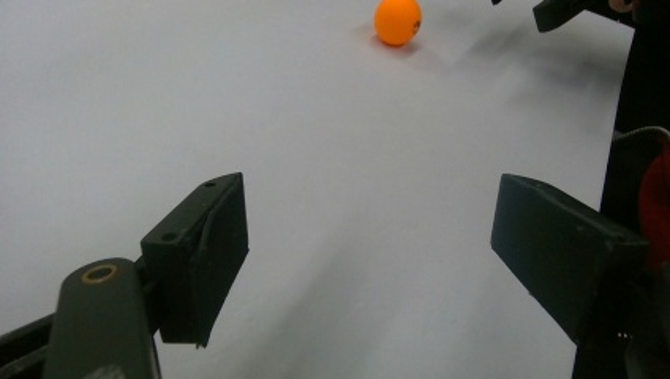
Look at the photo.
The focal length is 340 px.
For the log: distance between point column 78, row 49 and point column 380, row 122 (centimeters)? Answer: Around 21.9 centimetres, point to point.
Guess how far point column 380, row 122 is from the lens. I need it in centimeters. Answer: Approximately 23.5 centimetres.
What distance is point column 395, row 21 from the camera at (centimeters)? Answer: Roughly 28.0 centimetres.
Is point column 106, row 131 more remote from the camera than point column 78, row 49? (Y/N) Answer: N.
